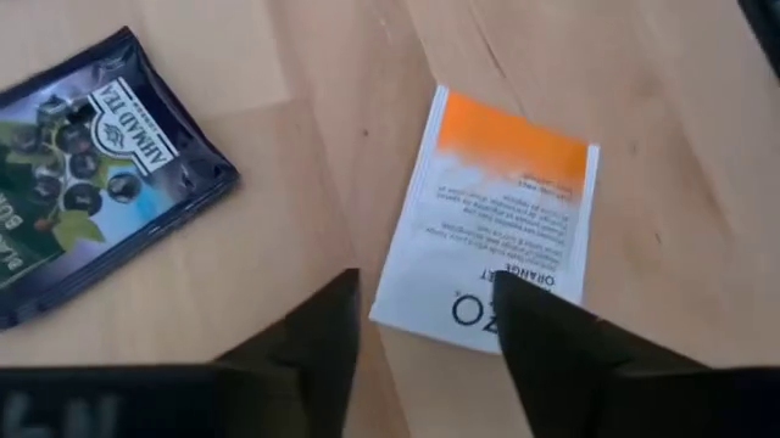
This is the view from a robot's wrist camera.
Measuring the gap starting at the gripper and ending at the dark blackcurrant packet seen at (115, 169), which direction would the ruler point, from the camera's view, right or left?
left
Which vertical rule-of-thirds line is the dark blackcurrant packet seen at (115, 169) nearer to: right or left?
left
